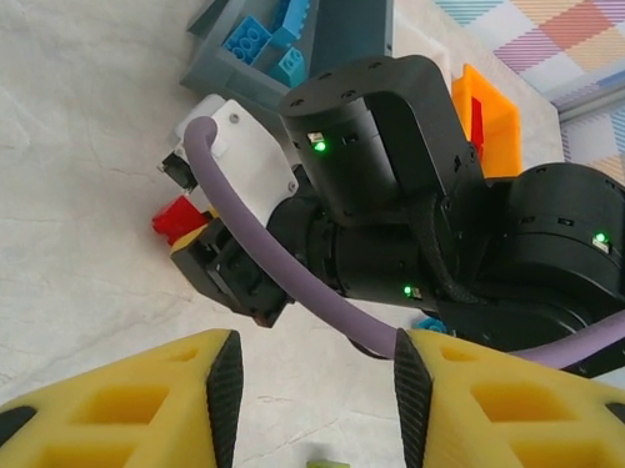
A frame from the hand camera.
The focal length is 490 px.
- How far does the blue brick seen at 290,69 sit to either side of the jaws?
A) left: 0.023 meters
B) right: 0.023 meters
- A)
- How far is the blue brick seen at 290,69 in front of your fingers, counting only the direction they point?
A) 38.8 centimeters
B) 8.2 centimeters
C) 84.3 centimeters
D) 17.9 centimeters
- A)
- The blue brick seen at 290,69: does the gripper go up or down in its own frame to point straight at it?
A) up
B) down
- B)
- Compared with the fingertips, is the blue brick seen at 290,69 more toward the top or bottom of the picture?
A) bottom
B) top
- B)
